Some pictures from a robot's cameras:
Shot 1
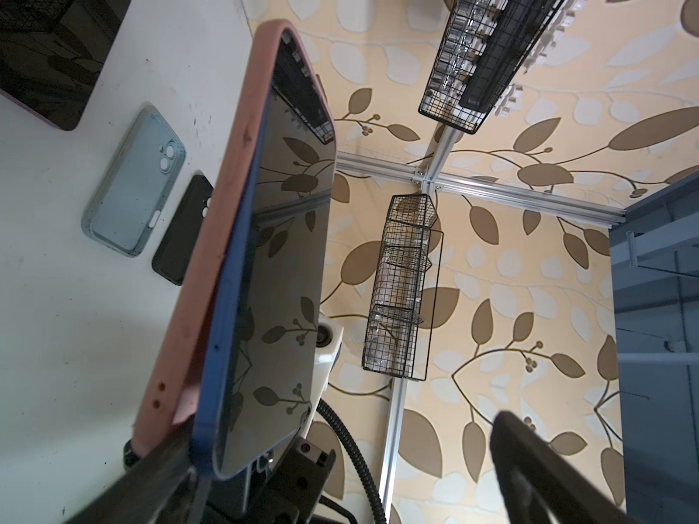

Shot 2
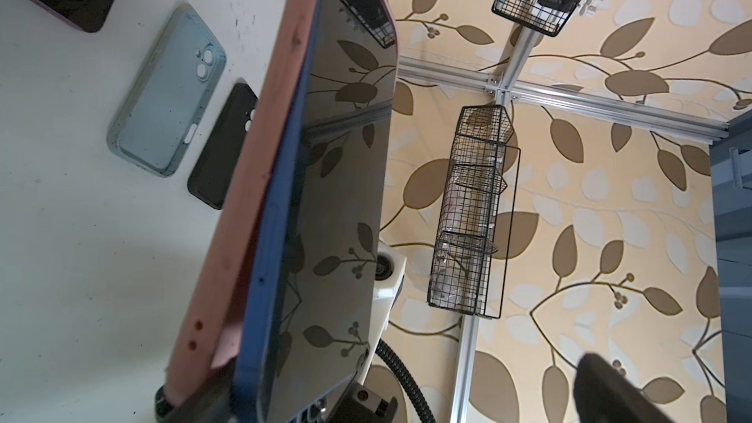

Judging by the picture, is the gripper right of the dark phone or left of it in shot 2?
Right.
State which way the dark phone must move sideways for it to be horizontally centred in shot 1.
Right.
